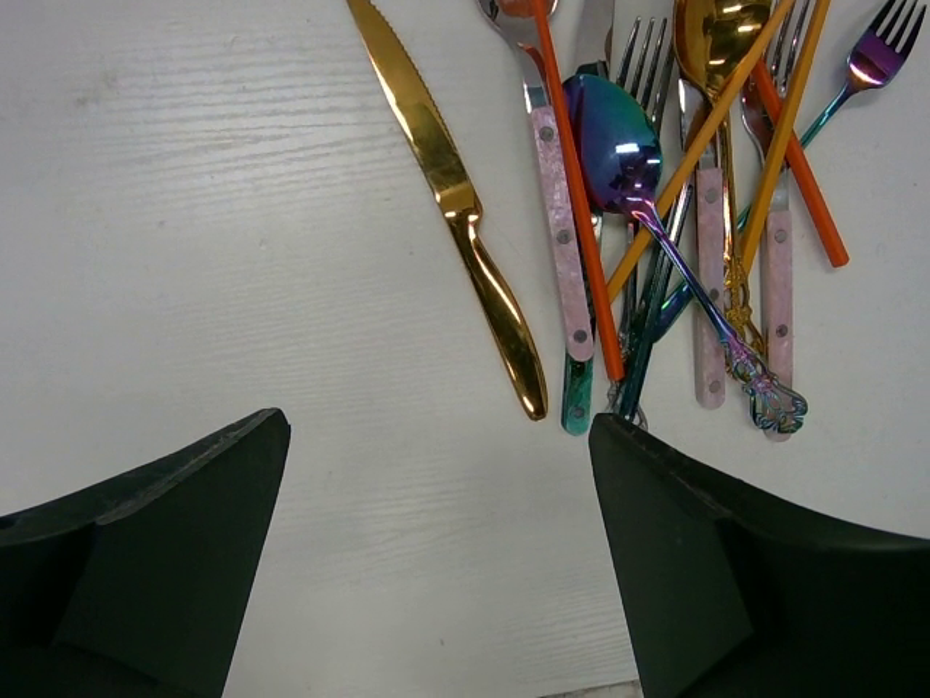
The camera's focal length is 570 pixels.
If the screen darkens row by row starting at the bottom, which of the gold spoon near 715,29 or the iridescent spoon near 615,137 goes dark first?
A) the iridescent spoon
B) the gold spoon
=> A
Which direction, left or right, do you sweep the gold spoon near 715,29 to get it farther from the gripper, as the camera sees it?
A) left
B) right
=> B
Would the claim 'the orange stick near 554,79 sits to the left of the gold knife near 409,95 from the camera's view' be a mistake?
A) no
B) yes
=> B
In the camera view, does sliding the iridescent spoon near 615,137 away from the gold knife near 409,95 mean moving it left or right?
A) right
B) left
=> A
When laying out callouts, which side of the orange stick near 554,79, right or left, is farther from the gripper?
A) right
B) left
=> A
